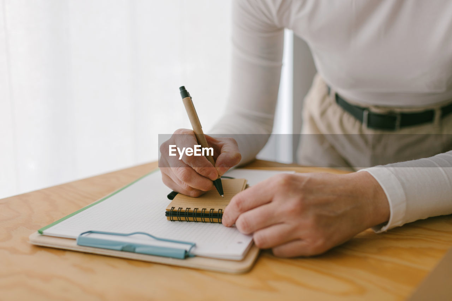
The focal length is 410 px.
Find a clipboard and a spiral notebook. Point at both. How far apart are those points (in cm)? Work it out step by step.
Clipboard: pixel (145, 251), depth ≈ 35.8 cm
Spiral notebook: pixel (204, 204), depth ≈ 42.8 cm
Gap in the image plane ≈ 5.7 cm
Depth gap = 42.8 - 35.8 = 7.0 cm
Distance = √(gap in the image plane² + depth gap²) = √(5.7² + 7.0²) = 9.0 cm
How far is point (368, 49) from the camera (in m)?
0.596
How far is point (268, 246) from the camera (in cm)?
36.2
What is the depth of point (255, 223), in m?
0.366
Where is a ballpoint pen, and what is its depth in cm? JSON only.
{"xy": [198, 132], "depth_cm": 45.9}
